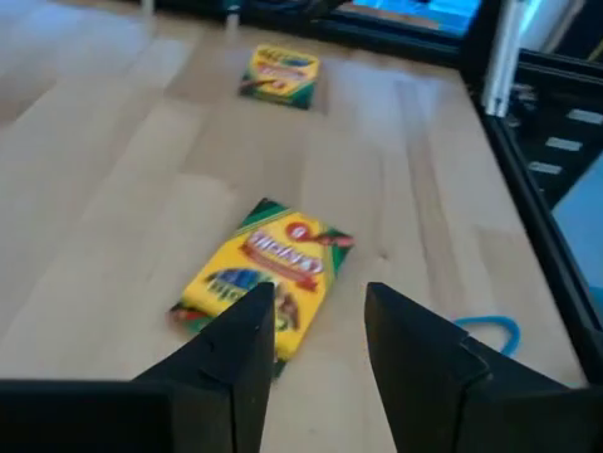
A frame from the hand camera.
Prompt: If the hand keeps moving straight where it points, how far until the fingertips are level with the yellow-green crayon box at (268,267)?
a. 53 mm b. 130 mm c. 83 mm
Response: b

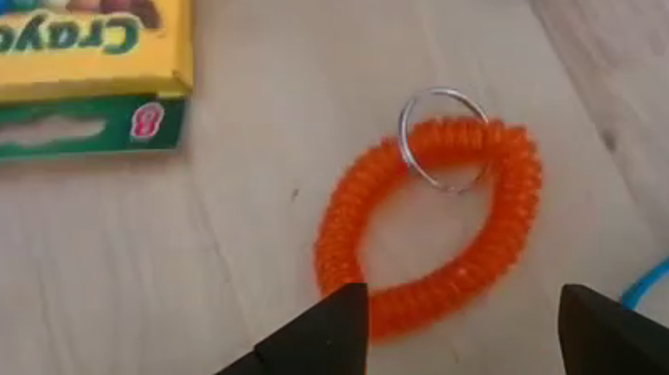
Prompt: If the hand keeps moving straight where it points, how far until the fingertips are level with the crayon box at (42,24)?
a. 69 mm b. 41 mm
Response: b

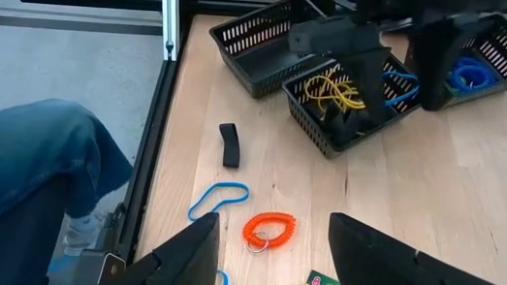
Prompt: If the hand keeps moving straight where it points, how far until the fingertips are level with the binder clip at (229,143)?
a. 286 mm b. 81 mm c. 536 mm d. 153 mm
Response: a

